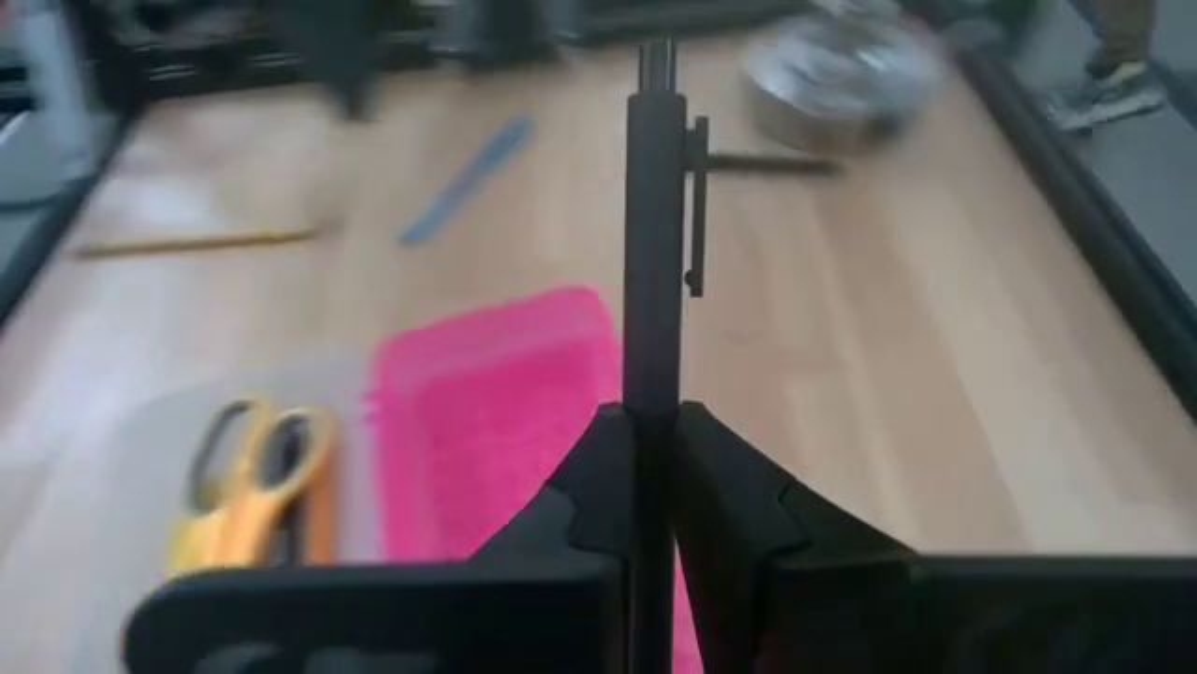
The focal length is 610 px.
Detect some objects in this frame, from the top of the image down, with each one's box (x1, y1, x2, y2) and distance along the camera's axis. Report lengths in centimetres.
1. round metal container: [744, 11, 941, 155]; 42.3 cm
2. blue pen: [398, 114, 531, 243]; 47.7 cm
3. yellow pencil: [75, 228, 320, 258]; 44.6 cm
4. pink plastic tray: [367, 286, 701, 672]; 33.9 cm
5. orange scissors: [168, 399, 339, 577]; 30.5 cm

